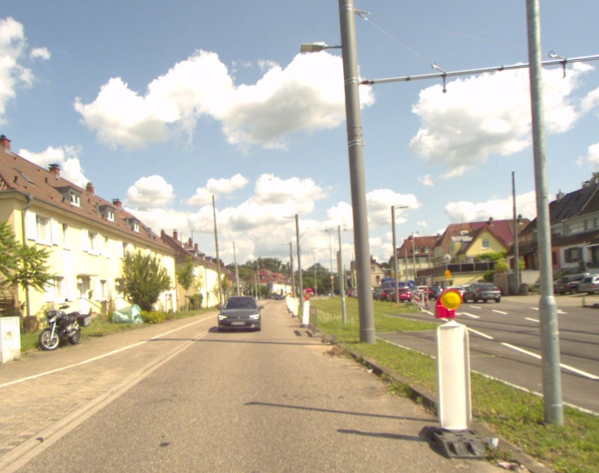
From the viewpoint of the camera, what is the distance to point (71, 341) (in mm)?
13271

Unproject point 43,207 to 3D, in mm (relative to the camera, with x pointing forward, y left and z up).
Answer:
(20446, 12410, 1402)

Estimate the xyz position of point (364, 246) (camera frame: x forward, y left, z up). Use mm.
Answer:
(12816, -1656, -339)

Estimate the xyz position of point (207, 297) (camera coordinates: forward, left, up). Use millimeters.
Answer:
(61668, 13417, -8650)

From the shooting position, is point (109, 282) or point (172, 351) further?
point (109, 282)

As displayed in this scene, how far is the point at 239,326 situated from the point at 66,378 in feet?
30.8

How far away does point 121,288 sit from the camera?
2633 centimetres

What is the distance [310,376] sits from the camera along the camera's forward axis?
329 inches

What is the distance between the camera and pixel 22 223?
18.8 metres

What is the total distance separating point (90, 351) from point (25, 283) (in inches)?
245

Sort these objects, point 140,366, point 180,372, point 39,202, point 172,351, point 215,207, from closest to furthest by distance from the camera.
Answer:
1. point 180,372
2. point 140,366
3. point 172,351
4. point 39,202
5. point 215,207

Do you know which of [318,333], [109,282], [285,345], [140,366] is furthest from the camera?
[109,282]

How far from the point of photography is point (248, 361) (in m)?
10.3

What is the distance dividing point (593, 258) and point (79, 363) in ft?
158

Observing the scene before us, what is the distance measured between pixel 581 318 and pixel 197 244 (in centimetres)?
6289

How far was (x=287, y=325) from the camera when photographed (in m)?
21.5

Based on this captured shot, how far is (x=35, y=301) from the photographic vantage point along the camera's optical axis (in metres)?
19.1

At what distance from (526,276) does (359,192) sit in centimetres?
4039

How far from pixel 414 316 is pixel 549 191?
21745 mm

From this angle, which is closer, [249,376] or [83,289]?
[249,376]

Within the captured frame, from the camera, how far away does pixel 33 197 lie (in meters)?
19.8

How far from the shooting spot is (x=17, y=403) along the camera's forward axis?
6.38 metres
